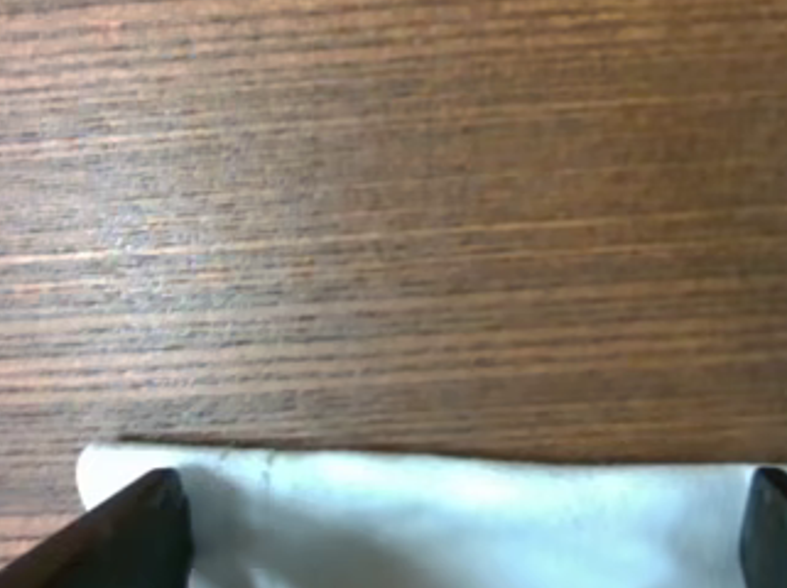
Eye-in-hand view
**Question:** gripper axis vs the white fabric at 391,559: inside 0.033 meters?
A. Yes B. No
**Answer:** A

